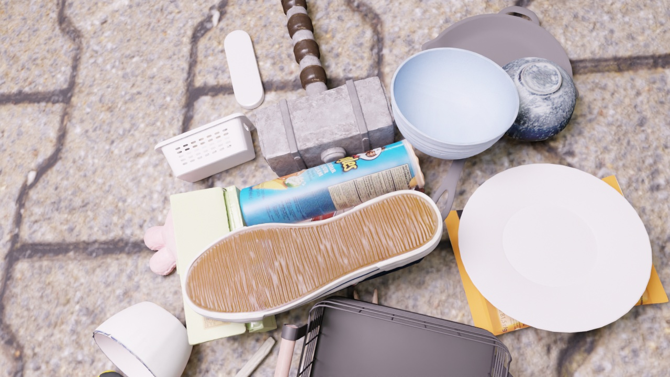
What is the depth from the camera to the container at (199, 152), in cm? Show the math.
Edges: (167, 162), (254, 128)
Real size across the view ≈ 12.9 cm
Apparent size = √((254 − 167)² + (162 − 128)²) = 93 px
Focal length ≈ 480 px
Distance from the camera = focal length × real size ÷ apparent size = 480 × 12.9 ÷ 93 = 66.6 cm
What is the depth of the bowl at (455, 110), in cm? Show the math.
Edges: (391, 102), (519, 102)
Real size across the view ≈ 15.7 cm
Apparent size = 519 − 391 = 128 px
Distance from the camera = focal length × real size ÷ apparent size = 480 × 15.7 ÷ 128 = 58.9 cm
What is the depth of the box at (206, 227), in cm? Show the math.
Edges: (205, 189), (232, 335)
Real size across the view ≈ 18.6 cm
Apparent size = √((232 − 205)² + (335 − 189)²) = 148 px
Distance from the camera = focal length × real size ÷ apparent size = 480 × 18.6 ÷ 148 = 60.3 cm
